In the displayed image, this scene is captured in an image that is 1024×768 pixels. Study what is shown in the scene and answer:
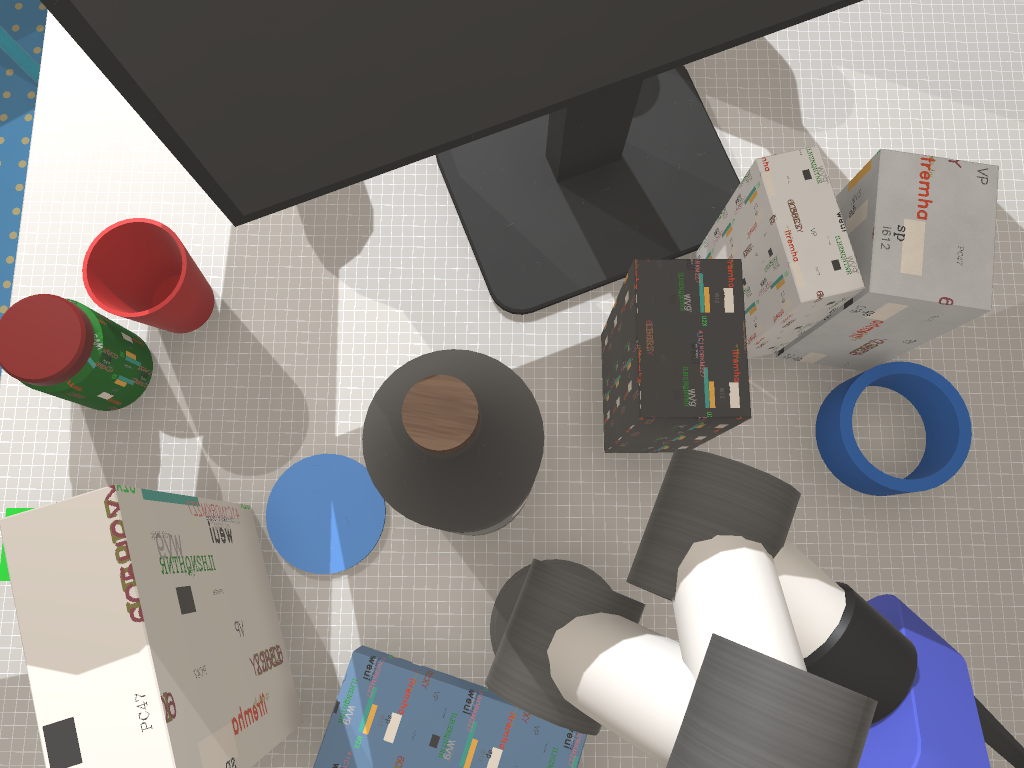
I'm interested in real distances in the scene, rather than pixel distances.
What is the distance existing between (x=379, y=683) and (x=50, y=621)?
0.760ft

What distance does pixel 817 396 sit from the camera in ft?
2.111

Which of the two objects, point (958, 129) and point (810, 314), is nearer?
point (810, 314)

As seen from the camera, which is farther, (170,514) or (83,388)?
(83,388)

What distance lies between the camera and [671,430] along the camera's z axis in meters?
0.511

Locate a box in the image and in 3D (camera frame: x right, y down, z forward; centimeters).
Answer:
(675, 356), at (9.2, -1.5, 46.9)

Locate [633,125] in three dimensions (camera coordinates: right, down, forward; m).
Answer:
(0.098, -0.209, 0.675)

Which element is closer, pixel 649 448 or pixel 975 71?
pixel 649 448

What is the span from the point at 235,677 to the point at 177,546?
90 millimetres

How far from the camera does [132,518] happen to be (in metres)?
0.419

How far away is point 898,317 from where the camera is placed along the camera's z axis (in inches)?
20.24

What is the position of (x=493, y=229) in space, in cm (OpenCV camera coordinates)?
(-1.5, -12.2, 65.8)

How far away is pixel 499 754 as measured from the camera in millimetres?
558

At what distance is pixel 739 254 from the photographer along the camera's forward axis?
56.6cm

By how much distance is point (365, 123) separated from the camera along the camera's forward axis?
1.502ft

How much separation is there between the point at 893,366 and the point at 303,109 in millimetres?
437

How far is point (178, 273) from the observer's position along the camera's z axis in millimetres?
655

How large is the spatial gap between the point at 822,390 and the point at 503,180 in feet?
0.981
